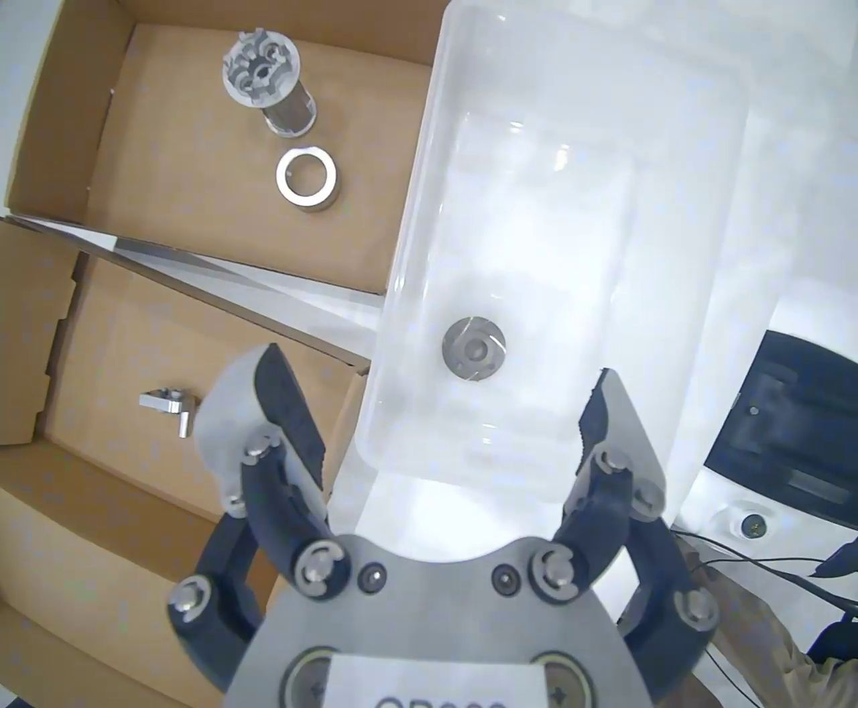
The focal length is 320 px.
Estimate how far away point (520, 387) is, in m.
0.288
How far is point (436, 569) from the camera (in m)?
0.061
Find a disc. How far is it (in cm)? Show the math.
Position in the image: (474, 349)
Edges: (459, 320), (488, 377)
Apparent size = sqrt((488 - 459)**2 + (377 - 320)**2) = 64 px
Actual size ~ 5.5 cm
Depth = focal length * actual size / apparent size = 320 * 5.5 / 64 = 27.5 cm
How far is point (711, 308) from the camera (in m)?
0.281
